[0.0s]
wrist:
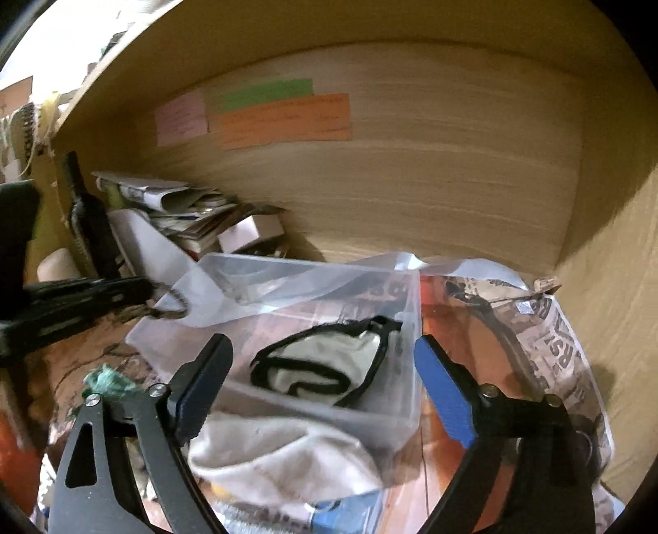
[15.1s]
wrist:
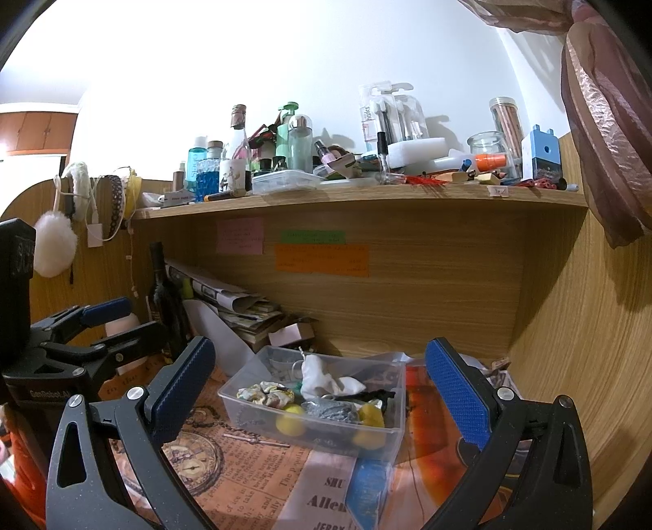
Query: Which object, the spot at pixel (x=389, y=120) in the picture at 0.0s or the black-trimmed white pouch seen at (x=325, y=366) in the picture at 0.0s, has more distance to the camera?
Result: The spot at pixel (x=389, y=120) in the picture at 0.0s is further away.
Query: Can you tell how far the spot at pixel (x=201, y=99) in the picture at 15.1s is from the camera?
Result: 590 mm.
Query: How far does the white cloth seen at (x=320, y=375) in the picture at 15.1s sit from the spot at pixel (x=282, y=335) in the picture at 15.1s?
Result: Estimated: 165 mm.
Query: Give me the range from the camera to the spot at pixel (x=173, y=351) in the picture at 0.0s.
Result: Its depth is about 237 mm.
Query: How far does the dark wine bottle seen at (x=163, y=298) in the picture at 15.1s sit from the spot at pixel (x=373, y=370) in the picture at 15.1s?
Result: approx 411 mm
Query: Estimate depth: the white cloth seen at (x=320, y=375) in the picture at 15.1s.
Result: Depth: 356 mm.
